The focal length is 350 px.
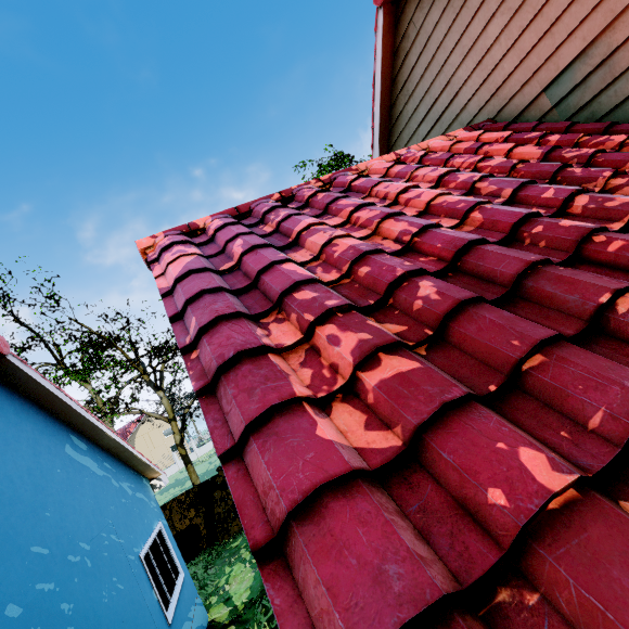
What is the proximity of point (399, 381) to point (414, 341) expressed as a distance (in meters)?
0.35

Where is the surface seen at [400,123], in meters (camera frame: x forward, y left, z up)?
(6.91, -1.71, 3.80)

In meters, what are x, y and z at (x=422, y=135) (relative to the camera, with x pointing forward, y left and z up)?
(6.56, -2.03, 3.38)

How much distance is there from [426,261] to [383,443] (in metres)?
1.44

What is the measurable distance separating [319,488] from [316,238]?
6.90 feet

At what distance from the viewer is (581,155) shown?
3.28 metres

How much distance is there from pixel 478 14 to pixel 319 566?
661 centimetres

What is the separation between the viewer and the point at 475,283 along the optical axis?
209cm

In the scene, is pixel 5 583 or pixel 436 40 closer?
pixel 5 583

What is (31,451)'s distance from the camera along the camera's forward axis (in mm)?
5039

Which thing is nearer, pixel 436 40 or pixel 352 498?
pixel 352 498

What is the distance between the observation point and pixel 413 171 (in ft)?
12.8

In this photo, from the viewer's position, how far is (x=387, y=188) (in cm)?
356

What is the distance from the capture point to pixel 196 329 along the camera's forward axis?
83.3 inches

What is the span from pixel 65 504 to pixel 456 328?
6305mm

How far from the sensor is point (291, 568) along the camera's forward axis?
107 centimetres

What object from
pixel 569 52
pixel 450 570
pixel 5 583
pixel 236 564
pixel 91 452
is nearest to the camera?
pixel 450 570

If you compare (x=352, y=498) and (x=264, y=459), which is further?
(x=264, y=459)

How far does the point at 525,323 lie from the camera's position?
5.31ft

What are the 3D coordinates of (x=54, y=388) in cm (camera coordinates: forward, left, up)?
(589, 441, -126)

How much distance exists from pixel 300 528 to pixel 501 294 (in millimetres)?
1585

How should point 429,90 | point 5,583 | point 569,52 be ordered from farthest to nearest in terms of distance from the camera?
point 429,90 → point 569,52 → point 5,583

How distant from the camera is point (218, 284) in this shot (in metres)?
2.51
